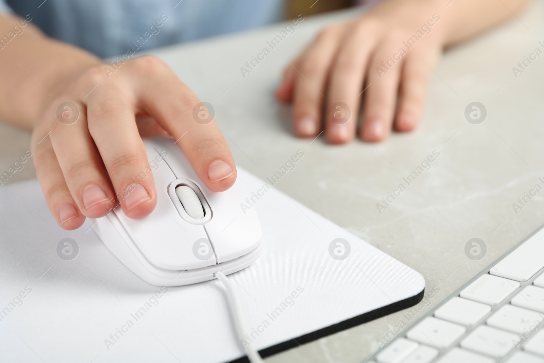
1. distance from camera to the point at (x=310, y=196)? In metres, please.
About 0.316 metres.
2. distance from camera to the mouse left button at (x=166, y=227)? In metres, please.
About 0.255 metres.
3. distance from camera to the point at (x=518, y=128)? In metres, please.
About 0.363 metres.
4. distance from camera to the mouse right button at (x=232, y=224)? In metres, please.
About 0.263 metres.
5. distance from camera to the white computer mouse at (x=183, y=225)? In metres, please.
About 0.257 metres.
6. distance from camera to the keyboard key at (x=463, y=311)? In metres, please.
About 0.232 metres.
